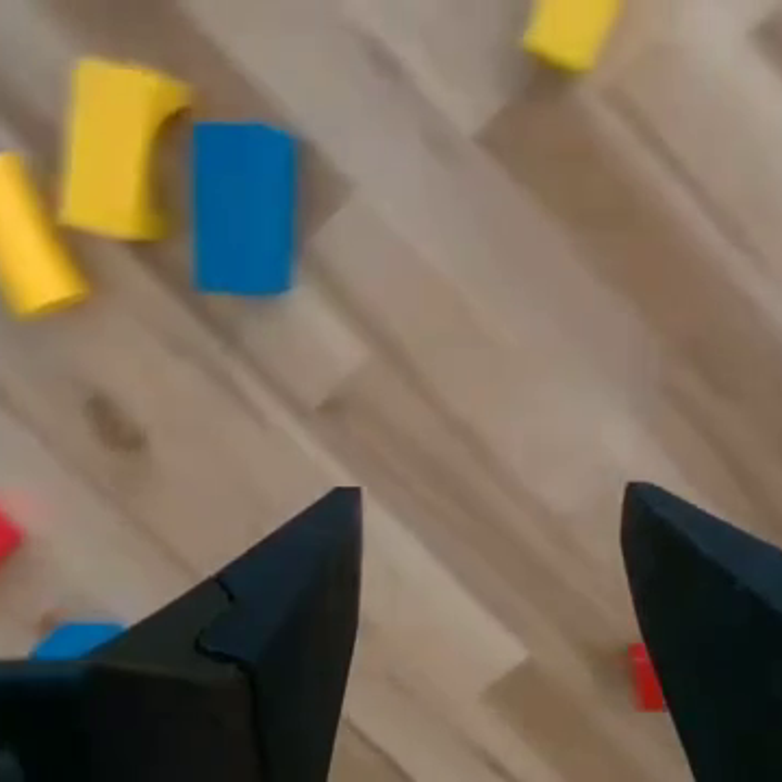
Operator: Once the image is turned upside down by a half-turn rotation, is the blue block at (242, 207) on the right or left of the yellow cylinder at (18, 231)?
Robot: Left
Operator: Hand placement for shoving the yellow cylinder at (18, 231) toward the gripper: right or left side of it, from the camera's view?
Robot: Left
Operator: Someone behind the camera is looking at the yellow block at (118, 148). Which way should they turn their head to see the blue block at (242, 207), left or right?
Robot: Right
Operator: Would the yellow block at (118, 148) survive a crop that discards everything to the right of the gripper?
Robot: Yes
